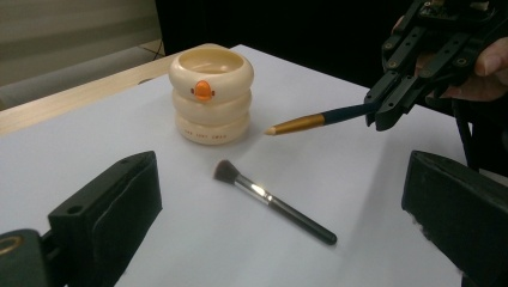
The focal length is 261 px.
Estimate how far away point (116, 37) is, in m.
1.514
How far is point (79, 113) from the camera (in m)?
0.371
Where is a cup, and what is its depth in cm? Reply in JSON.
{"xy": [211, 103], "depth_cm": 29.6}
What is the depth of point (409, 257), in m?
0.244
